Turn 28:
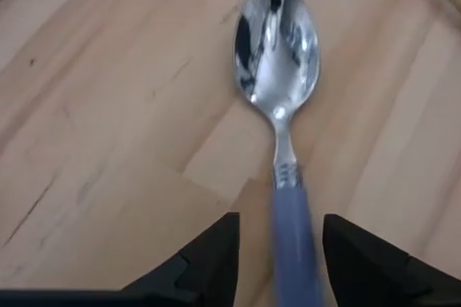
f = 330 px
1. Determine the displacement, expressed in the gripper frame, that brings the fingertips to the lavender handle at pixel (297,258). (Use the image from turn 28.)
Go 0.003 metres right, 0.005 metres down and 0.007 metres back.
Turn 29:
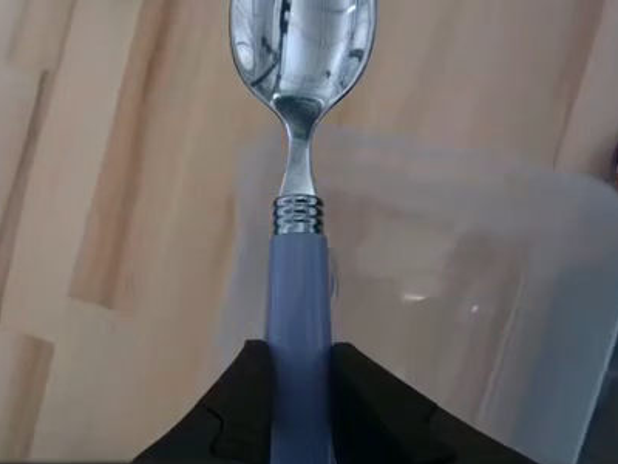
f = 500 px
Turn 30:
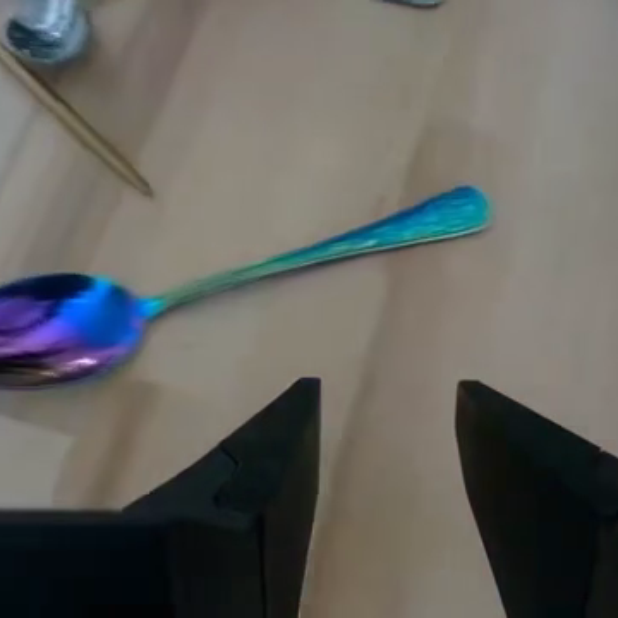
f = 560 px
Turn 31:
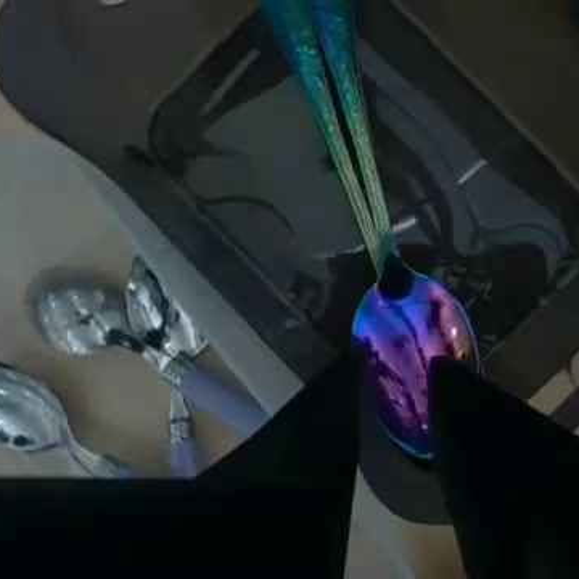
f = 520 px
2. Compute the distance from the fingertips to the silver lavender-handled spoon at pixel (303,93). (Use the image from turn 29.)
Looks like 0.060 metres.
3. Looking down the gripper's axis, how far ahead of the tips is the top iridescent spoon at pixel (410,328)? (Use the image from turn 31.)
Around 0.052 metres to go.
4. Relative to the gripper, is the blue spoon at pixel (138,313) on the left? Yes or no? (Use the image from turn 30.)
yes
